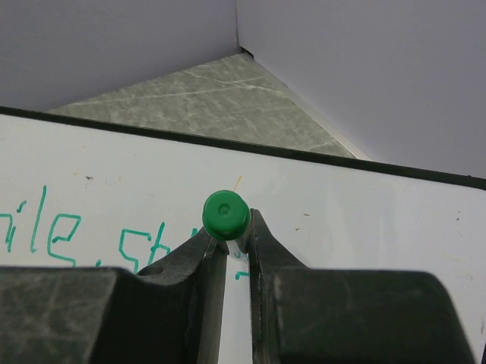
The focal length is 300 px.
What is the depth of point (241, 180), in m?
0.196
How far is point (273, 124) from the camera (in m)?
0.518
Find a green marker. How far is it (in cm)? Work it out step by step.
Pixel: (225, 214)
Opposite edges: (202, 220), (249, 226)
Apparent span = √((249 − 202)² + (226 − 220)²) = 47 px
Actual span ≈ 1.5 cm
Depth = focal length × actual span ÷ apparent span = 300 × 1.5 ÷ 47 = 9.6 cm
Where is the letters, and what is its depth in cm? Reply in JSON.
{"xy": [53, 237], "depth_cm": 21.6}
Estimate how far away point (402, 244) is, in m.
0.178
